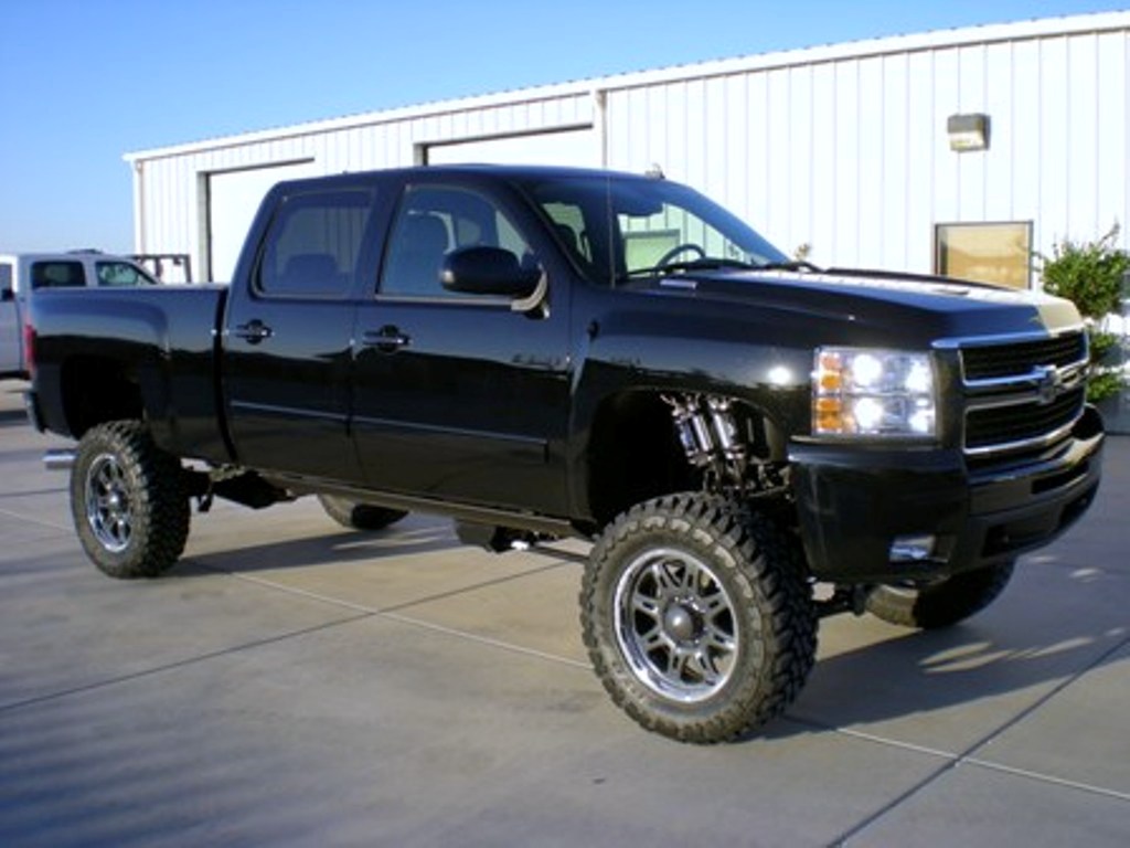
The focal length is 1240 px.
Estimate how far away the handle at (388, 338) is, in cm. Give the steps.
Opposite edges: (364, 347), (407, 334)
Physical size ~ 19.2 cm
Apparent size = sqrt((407 - 364)**2 + (347 - 334)**2) = 45 px
Depth = focal length * physical size / apparent size = 1240 * 19.2 / 45 = 529.1 cm
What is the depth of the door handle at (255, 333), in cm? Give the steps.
Opposite edges: (232, 331), (272, 331)
Physical size ~ 18.9 cm
Apparent size = 272 - 232 = 40 px
Depth = focal length * physical size / apparent size = 1240 * 18.9 / 40 = 585.9 cm
